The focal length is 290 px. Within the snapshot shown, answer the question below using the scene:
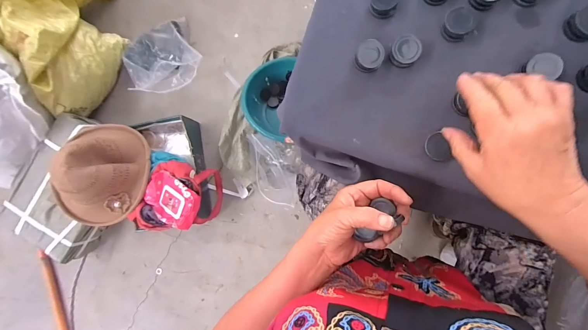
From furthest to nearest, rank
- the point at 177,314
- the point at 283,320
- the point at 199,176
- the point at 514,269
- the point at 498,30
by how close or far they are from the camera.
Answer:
the point at 177,314
the point at 199,176
the point at 514,269
the point at 498,30
the point at 283,320

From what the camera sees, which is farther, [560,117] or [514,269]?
[514,269]

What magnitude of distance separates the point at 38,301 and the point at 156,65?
0.889 m

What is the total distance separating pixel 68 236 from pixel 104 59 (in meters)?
0.535

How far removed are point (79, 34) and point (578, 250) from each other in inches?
45.72

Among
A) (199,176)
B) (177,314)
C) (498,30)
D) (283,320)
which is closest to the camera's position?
(283,320)

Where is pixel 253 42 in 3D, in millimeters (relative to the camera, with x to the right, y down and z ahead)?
(-131, -392, 919)

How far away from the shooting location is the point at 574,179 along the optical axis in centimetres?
23.0

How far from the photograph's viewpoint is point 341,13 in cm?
35.8

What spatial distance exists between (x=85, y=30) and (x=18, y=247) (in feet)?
2.473

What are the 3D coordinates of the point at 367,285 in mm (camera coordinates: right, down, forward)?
(91, 150, 356)

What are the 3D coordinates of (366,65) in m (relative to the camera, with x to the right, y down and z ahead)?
(0.088, -0.121, 0.347)

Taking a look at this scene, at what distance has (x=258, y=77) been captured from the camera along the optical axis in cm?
80.2

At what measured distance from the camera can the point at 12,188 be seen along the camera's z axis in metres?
0.822

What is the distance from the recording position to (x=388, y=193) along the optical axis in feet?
1.070

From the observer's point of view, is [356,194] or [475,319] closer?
[475,319]

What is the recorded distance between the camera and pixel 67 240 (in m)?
0.800

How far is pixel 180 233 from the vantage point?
2.874 ft

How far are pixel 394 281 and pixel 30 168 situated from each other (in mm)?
1003

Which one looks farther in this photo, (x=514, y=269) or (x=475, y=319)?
(x=514, y=269)

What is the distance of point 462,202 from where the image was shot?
376 mm

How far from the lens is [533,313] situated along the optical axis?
0.376 meters

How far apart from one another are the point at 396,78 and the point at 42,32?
924 millimetres
